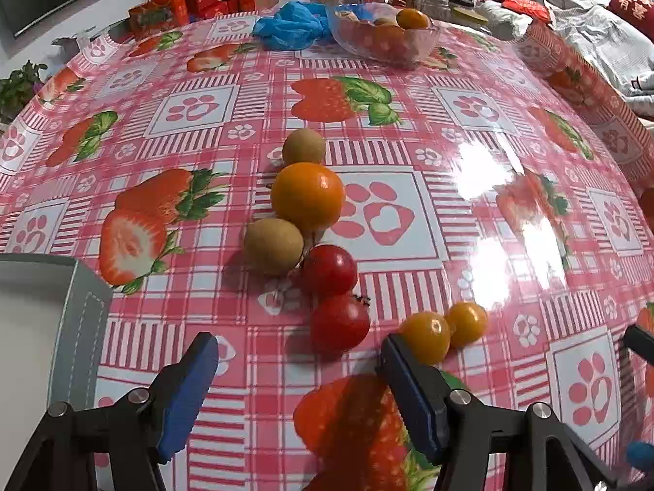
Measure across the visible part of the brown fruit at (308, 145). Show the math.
Actual size ~ 2.5 cm
Edges: (282, 147), (325, 144)
Size in pixels = sqrt((325 - 282)**2 + (147 - 144)**2) = 43 px
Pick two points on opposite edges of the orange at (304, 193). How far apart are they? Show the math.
Actual size ~ 3.4 cm
Edges: (276, 176), (339, 215)
Size in pixels = sqrt((339 - 276)**2 + (215 - 176)**2) = 74 px
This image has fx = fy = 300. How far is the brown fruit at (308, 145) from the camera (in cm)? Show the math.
Depth = focal length * actual size / size in pixels = 300 * 2.5 / 43 = 17.4 cm
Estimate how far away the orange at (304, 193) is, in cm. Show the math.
Depth = focal length * actual size / size in pixels = 300 * 3.4 / 74 = 13.8 cm
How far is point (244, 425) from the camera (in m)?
0.110
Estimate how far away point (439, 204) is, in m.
0.160
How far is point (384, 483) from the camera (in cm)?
9.4
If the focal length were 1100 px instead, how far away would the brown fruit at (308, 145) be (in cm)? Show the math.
Depth = focal length * actual size / size in pixels = 1100 * 2.5 / 43 = 64.0 cm
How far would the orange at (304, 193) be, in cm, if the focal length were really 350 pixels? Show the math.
Depth = focal length * actual size / size in pixels = 350 * 3.4 / 74 = 16.1 cm
